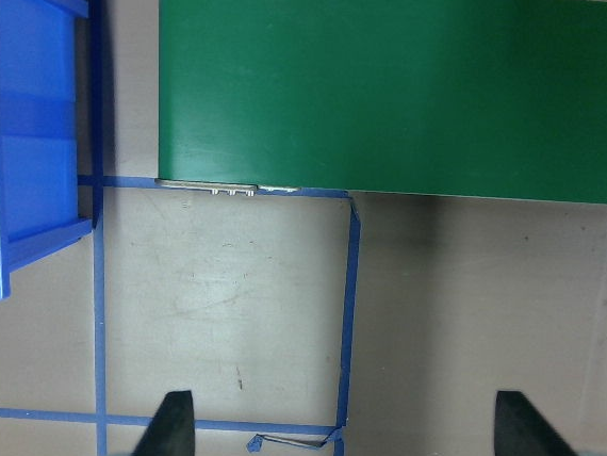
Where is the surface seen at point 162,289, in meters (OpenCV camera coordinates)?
(-0.134, 0.058, 0.471)

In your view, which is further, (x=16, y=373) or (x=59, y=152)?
(x=16, y=373)

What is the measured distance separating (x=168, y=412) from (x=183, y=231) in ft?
1.12

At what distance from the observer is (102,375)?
0.49 m

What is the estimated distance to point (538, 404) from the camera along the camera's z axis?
0.48 metres

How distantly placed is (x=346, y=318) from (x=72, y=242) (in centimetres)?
25.6

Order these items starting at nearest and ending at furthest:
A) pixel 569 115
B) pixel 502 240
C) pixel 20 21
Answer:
pixel 20 21 → pixel 569 115 → pixel 502 240

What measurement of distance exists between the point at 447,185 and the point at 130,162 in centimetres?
27.9

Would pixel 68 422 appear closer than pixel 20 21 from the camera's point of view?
No

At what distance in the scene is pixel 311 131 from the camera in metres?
0.38

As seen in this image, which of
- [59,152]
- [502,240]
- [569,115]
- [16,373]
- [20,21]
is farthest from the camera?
[16,373]

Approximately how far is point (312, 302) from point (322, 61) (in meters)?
0.22

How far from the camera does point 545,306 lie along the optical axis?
18.42 inches

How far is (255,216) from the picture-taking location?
457 mm

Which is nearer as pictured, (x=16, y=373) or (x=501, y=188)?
(x=501, y=188)

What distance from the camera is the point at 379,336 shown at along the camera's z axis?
1.560 feet

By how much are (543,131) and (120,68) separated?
1.169ft

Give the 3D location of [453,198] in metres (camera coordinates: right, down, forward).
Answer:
(0.138, -0.027, 0.453)

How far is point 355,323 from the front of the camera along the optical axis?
474 mm

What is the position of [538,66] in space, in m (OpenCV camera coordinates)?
(0.176, -0.121, 0.366)

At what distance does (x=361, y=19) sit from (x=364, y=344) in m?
0.29

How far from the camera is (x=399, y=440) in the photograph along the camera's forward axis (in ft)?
1.62

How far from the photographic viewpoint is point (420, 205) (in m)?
0.45
